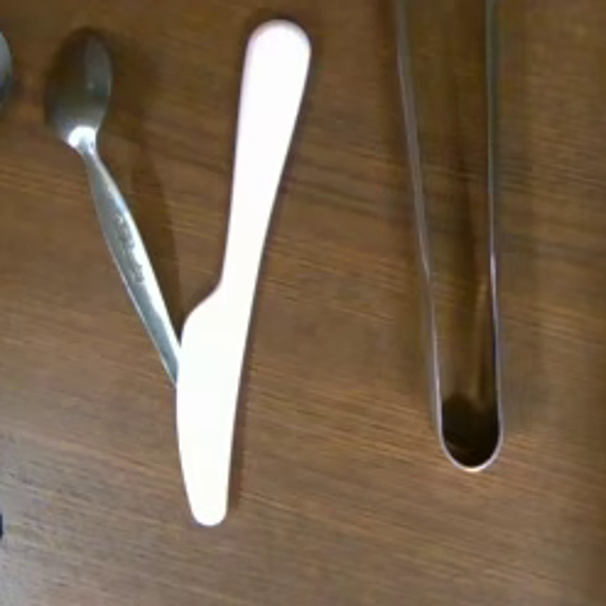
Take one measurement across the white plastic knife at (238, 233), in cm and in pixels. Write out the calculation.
Actual span ~ 17.1 cm
Edge pixels: (189, 503), (278, 21)
Apparent span = sqrt((278 - 189)**2 + (503 - 21)**2) = 490 px
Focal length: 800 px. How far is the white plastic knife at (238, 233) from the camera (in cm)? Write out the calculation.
Distance = focal length * actual span / apparent span = 800 * 17.1 / 490 = 27.9 cm
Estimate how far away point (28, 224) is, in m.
0.285
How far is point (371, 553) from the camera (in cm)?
27.3
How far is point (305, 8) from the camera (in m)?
0.281
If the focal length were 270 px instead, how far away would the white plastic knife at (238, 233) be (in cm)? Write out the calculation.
Distance = focal length * actual span / apparent span = 270 * 17.1 / 490 = 9.4 cm
